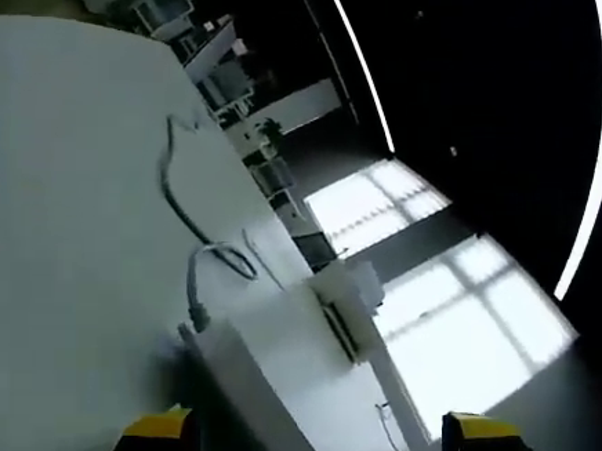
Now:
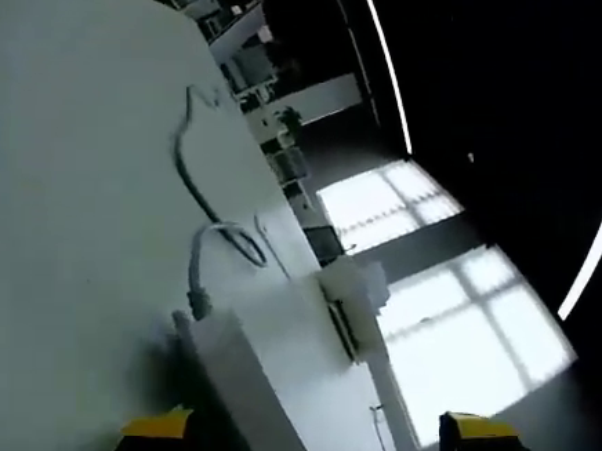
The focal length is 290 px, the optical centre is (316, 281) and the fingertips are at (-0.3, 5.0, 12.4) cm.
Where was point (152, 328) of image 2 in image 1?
[158, 341]
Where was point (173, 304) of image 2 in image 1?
[175, 318]
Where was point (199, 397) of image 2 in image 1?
[204, 401]
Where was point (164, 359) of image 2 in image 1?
[172, 368]
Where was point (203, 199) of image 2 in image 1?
[193, 223]
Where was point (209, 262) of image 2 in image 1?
[203, 279]
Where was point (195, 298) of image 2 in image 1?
[195, 313]
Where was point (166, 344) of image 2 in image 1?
[174, 354]
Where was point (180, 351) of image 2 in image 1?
[189, 360]
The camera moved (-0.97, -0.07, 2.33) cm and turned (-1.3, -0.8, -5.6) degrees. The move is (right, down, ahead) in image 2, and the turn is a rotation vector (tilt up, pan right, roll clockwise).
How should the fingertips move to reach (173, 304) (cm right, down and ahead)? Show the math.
In image 1: (175, 318)
Lens distortion: too large to triangulate
Depth ≈ 16.3 cm
Right of the camera ≈ -8.9 cm
Down from the camera ≈ 1.4 cm
From the fingertips = (right, down, depth) - fingertips = (-8.9, 1.4, 16.3) - (-0.3, 5.0, 12.4) = (-8.6, -3.6, 3.9) cm
Is that point where the fingertips would close? no
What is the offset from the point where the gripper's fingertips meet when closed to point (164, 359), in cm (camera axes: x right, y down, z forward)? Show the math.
In image 1: (172, 368)
Lens distortion: too large to triangulate
Depth ≈ 13.4 cm
Right of the camera ≈ -8.0 cm
Down from the camera ≈ 4.1 cm
From the fingertips = (right, down, depth) - fingertips = (-8.0, 4.1, 13.4) - (-0.3, 5.0, 12.4) = (-7.7, -0.9, 1.0) cm
Is that point where the fingertips would close? no
